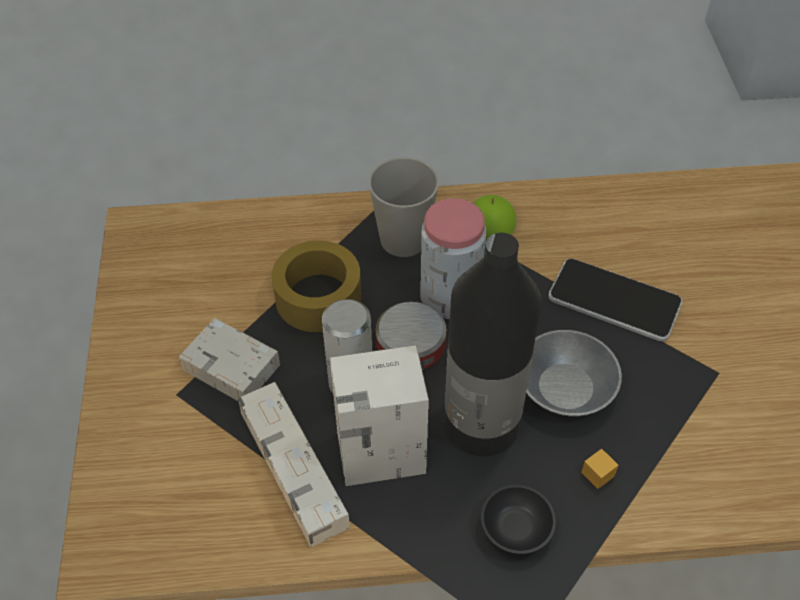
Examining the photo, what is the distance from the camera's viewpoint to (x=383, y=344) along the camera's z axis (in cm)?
117.5

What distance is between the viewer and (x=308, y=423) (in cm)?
114.6

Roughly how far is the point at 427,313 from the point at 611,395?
23.8 centimetres

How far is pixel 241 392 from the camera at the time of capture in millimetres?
1141

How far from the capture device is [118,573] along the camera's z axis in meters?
1.035

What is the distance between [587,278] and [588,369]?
0.140 metres

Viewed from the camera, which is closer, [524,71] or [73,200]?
[73,200]

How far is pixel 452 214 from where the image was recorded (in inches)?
45.19

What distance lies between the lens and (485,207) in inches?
50.19

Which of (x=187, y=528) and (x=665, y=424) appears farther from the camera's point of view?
(x=665, y=424)

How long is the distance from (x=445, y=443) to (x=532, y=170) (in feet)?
4.204

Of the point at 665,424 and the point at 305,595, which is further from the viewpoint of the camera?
the point at 305,595

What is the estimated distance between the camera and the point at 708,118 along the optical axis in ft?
7.888

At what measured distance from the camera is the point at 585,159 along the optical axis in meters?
2.318

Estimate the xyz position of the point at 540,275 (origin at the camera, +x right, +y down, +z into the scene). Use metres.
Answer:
(0.182, -0.032, 1.282)

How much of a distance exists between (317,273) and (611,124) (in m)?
1.329

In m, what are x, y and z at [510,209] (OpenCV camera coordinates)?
(0.143, -0.117, 1.282)
